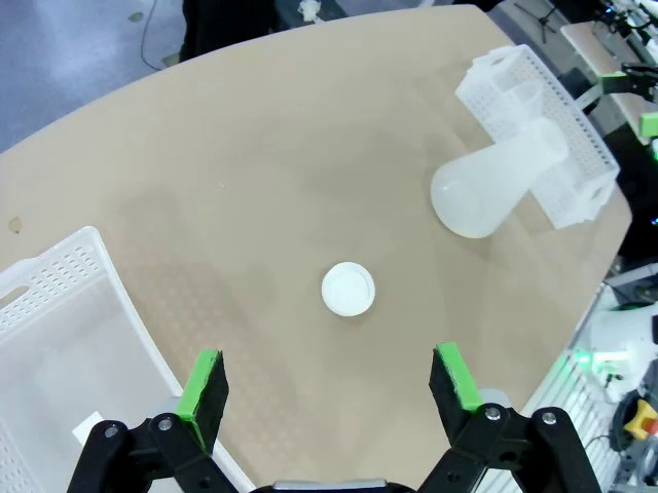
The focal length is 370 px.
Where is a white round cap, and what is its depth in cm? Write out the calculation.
Location: (348, 287)
Opposite edges: (321, 289), (375, 289)
Size in the image = 375 − 321 = 54 px
True size ≈ 5.5 cm
Depth = focal length × true size ÷ size in the image = 370 × 5.5 ÷ 54 = 37.7 cm
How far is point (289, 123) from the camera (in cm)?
40.9
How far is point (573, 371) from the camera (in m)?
0.608
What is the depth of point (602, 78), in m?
0.287
